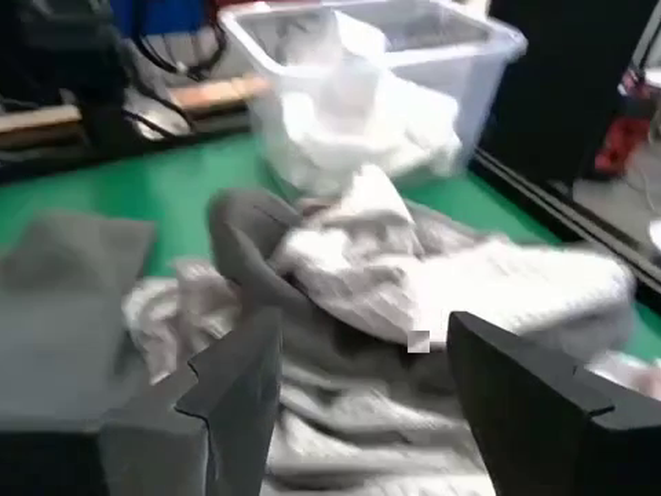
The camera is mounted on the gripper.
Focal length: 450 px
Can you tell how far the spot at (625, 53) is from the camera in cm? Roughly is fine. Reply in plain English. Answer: From the viewpoint of this photo, the spot at (625, 53) is 158cm away.
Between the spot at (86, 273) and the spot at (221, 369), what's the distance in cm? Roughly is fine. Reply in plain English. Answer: As the crow flies, the spot at (86, 273) to the spot at (221, 369) is 27cm.
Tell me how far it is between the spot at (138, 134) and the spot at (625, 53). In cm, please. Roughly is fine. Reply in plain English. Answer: In the real scene, the spot at (138, 134) and the spot at (625, 53) are separated by 176cm, point to point.
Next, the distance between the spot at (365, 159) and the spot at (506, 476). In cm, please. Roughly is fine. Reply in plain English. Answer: Going straight from the spot at (365, 159) to the spot at (506, 476) covers 38cm.
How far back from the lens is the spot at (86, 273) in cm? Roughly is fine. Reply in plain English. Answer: The camera is separated from the spot at (86, 273) by 29cm.
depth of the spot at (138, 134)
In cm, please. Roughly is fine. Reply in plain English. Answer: In camera coordinates, the spot at (138, 134) has a depth of 51cm.
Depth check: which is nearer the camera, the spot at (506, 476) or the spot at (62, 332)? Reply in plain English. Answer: The spot at (506, 476) and the spot at (62, 332) differ in depth, and the closer of them is the spot at (506, 476).
